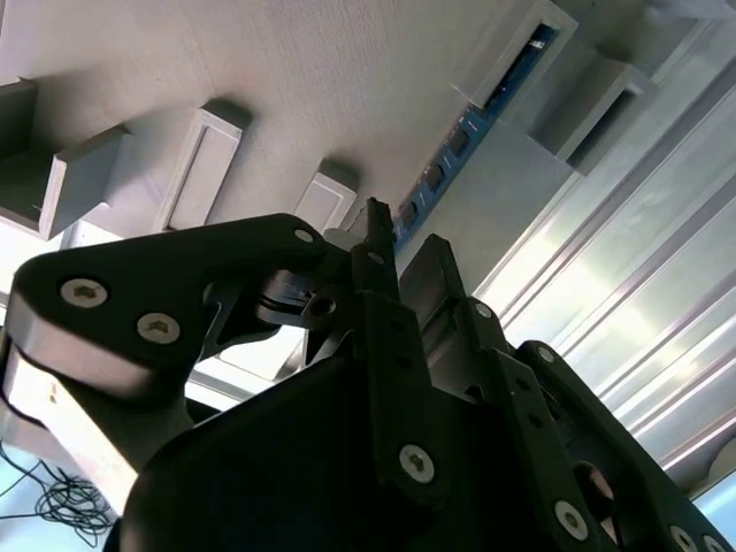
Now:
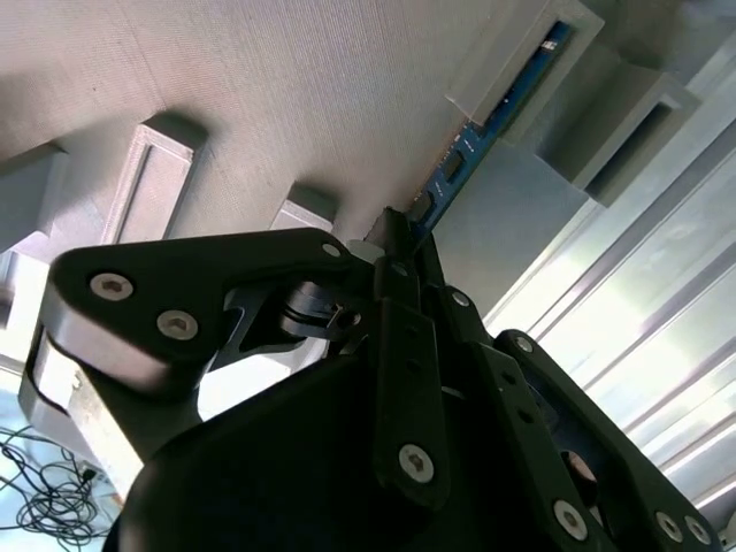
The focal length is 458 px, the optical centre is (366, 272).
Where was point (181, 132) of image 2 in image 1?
[231, 115]
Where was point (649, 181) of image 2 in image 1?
[624, 156]
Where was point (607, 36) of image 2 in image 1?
[585, 34]
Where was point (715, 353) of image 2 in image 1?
[687, 310]
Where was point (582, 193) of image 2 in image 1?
[566, 165]
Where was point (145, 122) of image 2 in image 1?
[202, 107]
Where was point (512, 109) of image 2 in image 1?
[508, 96]
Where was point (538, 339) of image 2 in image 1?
[531, 298]
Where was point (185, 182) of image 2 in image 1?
[233, 158]
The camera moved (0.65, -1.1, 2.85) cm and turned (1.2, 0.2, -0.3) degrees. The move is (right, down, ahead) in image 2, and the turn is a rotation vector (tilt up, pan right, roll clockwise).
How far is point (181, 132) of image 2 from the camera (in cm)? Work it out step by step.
Match in image 1: (231, 115)
Lens distortion: small
Corrected for the turn = (231, 115) rotated by (-1.2, -0.2, 0.3) degrees = (231, 125)
Parallax in x = 231 - 181 = 50 px
Pixels from centre = 231 - 366 = -135 px
Depth = (focal length * move right - pixels from centre * move ahead) / parallax = (458 * 0.65 - (-135) * 2.85) / 50 = (297.7 - (-384.75)) / 50 = 682.45 / 50 = 13.6 cm
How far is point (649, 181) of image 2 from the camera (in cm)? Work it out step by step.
Match in image 1: (624, 156)
Lens distortion: small
Corrected for the turn = (624, 156) rotated by (-1.2, -0.2, 0.3) degrees = (621, 168)
Parallax in x = 621 - 649 = -28 px
Pixels from centre = 621 - 366 = 255 px
Depth = (focal length * move right - pixels from centre * move ahead) / parallax = (458 * 0.65 - 255 * 2.85) / (-28) = (297.7 - 726.75) / (-28) = -429.05 / (-28) = 15.3 cm
